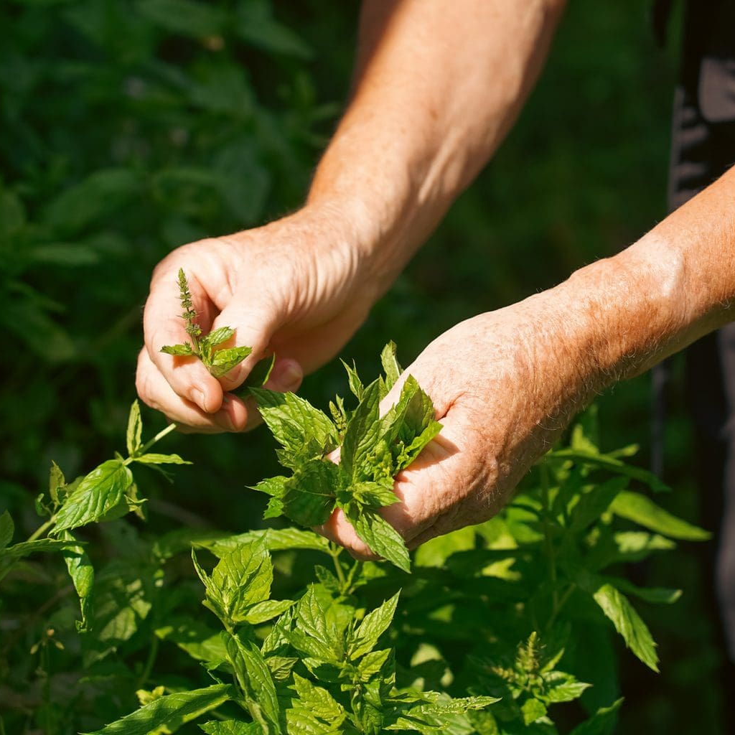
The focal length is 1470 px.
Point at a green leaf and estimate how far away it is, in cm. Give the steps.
Location: (269, 541)
Edges: (195, 543), (324, 539)
Size in the image = √((324 - 195)² + (543 - 539)²) = 129 px
True size ≈ 5.5 cm
Depth = focal length × true size / size in the image = 1470 × 5.5 / 129 = 62.7 cm
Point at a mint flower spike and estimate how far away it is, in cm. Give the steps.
Location: (212, 343)
Edges: (176, 281), (259, 386)
Size in the image = √((259 - 176)² + (386 - 281)²) = 134 px
True size ≈ 5.5 cm
Depth = focal length × true size / size in the image = 1470 × 5.5 / 134 = 60.3 cm
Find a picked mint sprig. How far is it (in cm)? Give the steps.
Location: (357, 455)
Edges: (300, 524), (410, 376)
Size in the image = √((410 - 300)² + (524 - 376)²) = 184 px
True size ≈ 7.1 cm
Depth = focal length × true size / size in the image = 1470 × 7.1 / 184 = 56.7 cm
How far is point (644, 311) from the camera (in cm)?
62.2
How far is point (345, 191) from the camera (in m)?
0.730
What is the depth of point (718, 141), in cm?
82.0
